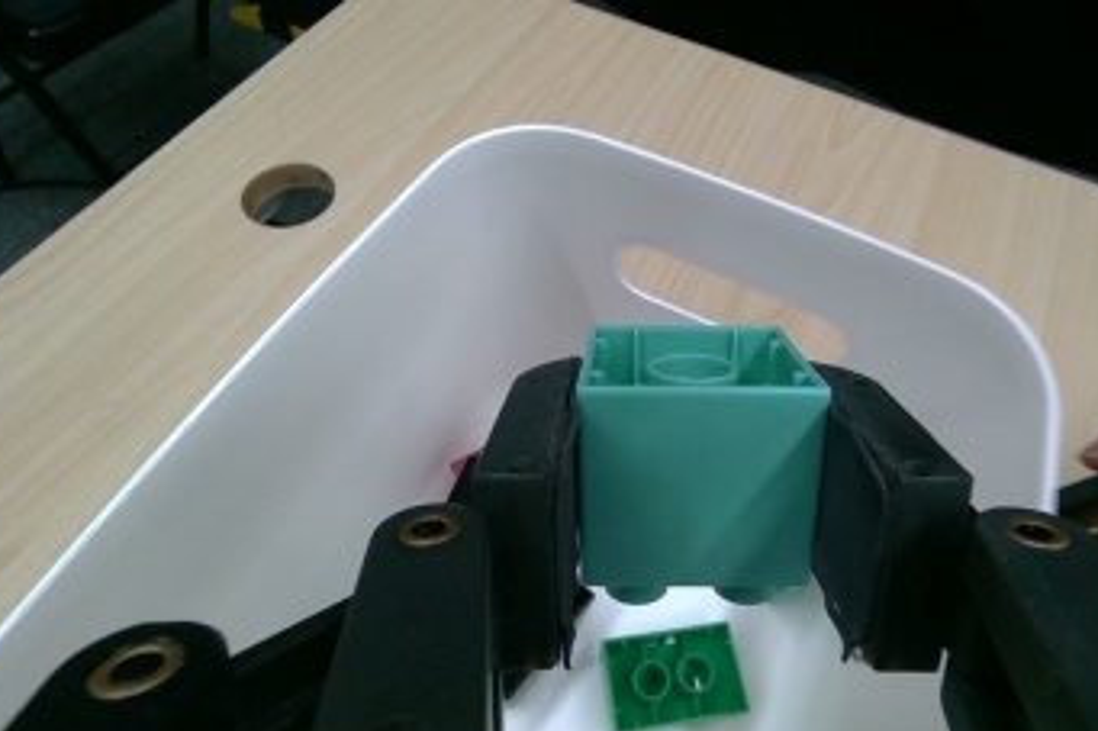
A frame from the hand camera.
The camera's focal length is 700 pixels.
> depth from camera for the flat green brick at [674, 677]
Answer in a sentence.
The camera's distance to the flat green brick at [674, 677] comes out to 9.7 in.
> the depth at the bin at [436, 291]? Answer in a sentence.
Seen from the camera, the bin at [436, 291] lies at a depth of 8.8 in.
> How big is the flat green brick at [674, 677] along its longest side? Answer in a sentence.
In real life, the flat green brick at [674, 677] is about 1.8 in long.
